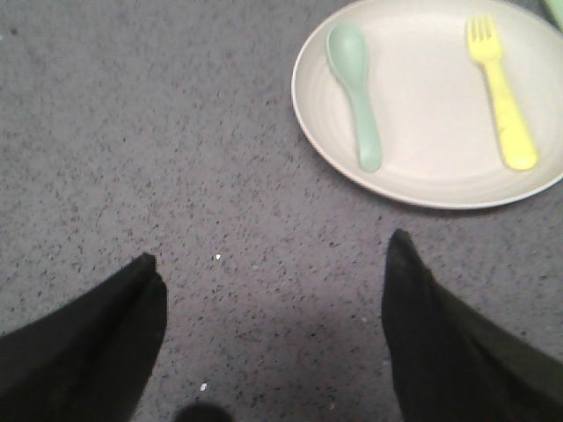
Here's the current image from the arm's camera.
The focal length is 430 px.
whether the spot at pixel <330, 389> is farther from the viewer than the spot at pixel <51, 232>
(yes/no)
no
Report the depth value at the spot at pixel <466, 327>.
3.1 in
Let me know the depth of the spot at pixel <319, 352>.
10.6 in
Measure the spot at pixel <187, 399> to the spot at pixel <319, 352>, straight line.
3.3 in
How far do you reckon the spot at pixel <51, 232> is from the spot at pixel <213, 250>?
5.0 in
